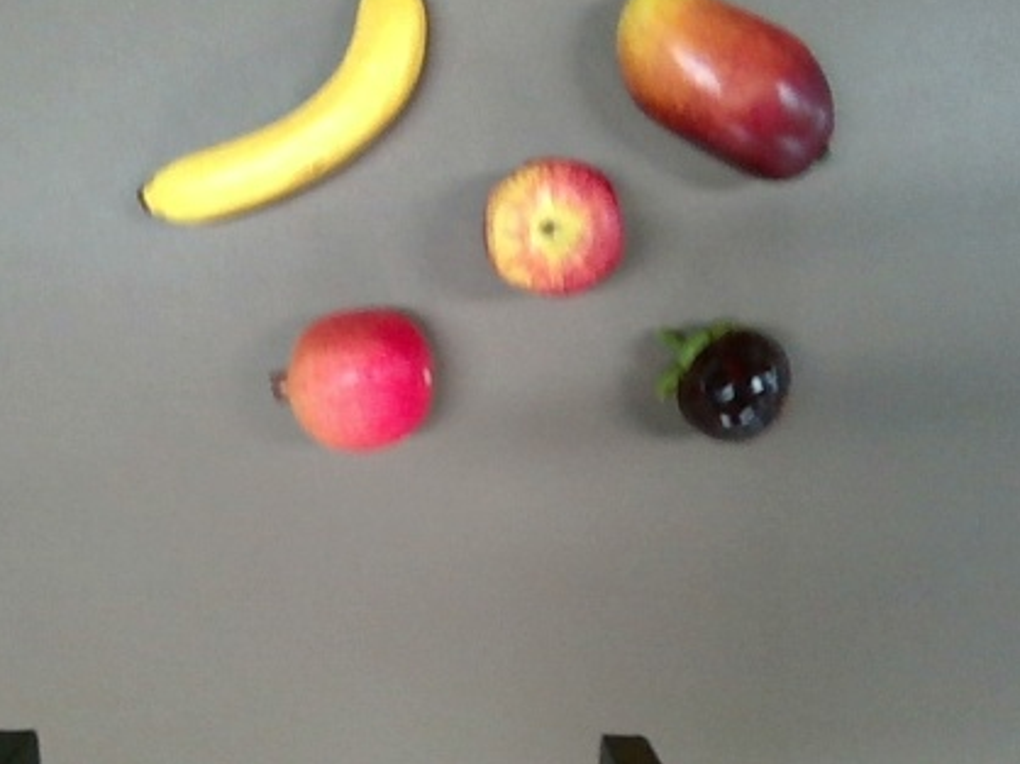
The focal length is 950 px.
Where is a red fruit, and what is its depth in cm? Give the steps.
Pixel: (357, 384)
Endpoints: (353, 311), (353, 450)
Size in the image = 450 − 311 = 139 px
Actual size ≈ 7.4 cm
Distance = focal length × actual size ÷ size in the image = 950 × 7.4 ÷ 139 = 50.6 cm
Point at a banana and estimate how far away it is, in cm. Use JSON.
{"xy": [220, 181], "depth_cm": 50.3}
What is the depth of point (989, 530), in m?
0.53
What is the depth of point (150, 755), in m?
0.63
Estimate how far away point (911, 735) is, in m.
0.57
